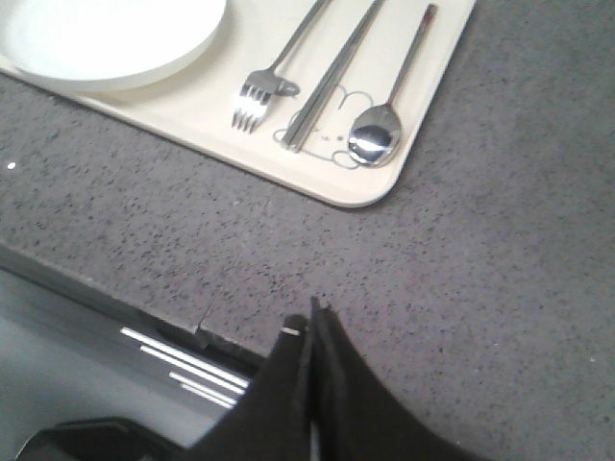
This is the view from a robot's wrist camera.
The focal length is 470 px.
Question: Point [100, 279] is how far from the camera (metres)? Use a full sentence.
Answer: Seen from the camera, point [100, 279] lies at a depth of 0.294 m.

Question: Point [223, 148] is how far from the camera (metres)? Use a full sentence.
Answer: Seen from the camera, point [223, 148] lies at a depth of 0.340 m.

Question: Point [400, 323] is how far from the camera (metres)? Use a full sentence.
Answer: Seen from the camera, point [400, 323] lies at a depth of 0.284 m.

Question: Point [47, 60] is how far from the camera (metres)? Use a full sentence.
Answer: Seen from the camera, point [47, 60] lies at a depth of 0.368 m.

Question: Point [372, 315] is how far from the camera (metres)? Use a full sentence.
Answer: Seen from the camera, point [372, 315] lies at a depth of 0.286 m.

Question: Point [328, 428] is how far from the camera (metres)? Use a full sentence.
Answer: Seen from the camera, point [328, 428] lies at a depth of 0.076 m.

